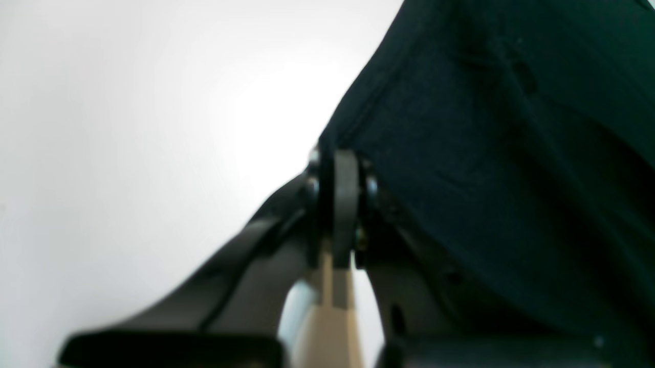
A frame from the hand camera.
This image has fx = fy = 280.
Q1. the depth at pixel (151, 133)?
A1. Close to 4.1 in.

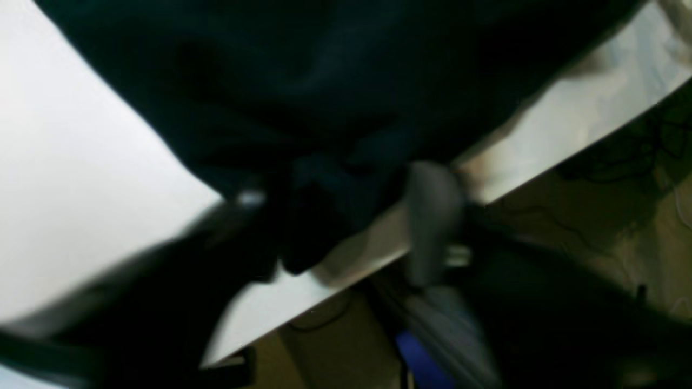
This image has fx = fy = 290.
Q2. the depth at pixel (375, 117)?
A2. Close to 4.7 in.

